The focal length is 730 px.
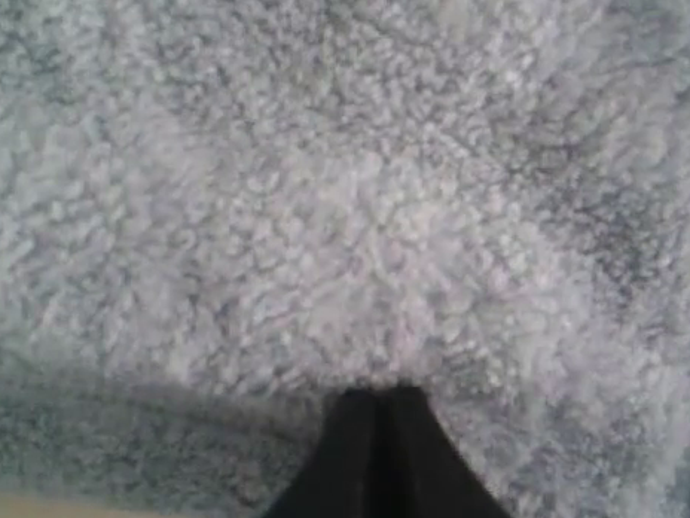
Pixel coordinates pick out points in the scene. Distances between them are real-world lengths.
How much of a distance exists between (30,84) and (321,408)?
6.6 cm

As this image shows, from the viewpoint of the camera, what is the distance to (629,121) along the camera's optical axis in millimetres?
106

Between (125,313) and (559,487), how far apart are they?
0.247ft

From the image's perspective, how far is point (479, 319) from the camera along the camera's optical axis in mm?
113

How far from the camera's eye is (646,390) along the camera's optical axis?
0.379 feet

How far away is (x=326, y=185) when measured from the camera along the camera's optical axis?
11.1 centimetres

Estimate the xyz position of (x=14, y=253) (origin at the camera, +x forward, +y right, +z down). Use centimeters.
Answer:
(11.6, -5.0, -0.1)

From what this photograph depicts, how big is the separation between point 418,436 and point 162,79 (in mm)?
64

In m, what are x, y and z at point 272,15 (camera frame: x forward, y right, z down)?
(0.108, -0.010, -0.036)

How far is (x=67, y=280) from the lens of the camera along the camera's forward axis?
11.6cm

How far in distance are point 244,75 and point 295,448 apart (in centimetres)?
6.0

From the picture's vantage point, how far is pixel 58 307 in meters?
0.116

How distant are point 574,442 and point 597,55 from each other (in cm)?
6.1

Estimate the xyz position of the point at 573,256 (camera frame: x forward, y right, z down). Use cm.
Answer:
(11.2, 3.6, 0.0)

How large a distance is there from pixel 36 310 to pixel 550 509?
0.289 feet

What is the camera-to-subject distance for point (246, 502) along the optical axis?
0.406 ft

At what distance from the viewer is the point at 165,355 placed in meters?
0.117

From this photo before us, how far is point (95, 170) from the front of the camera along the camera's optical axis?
0.113 metres
